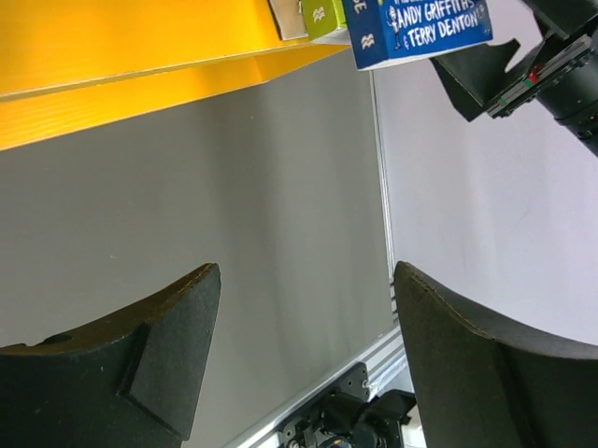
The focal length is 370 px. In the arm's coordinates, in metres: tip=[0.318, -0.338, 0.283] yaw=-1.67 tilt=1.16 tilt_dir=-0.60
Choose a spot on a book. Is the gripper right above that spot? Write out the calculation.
Book: at (324, 14)
Where the gripper would land: (94, 259)
Error right in the picture ≈ 0.050 m
Error up in the picture ≈ 0.150 m
Picture right, in the arm's axes = (cos(yaw), sin(yaw)) = (cos(-1.67), sin(-1.67)) = (-0.099, -0.995)
Picture up, in the arm's axes = (-sin(yaw), cos(yaw)) = (0.995, -0.099)
Move = error right · picture right + error up · picture up = 0.050 · (-0.099, -0.995) + 0.150 · (0.995, -0.099) = (0.144, -0.065) m
Target = tip + move = (0.318, -0.338) + (0.144, -0.065) = (0.462, -0.403) m
Distance to move = √(0.144² + (-0.065)²) = 0.158 m
Lined up (within 0.02 m)? 0.158 ≥ 0.02, so no
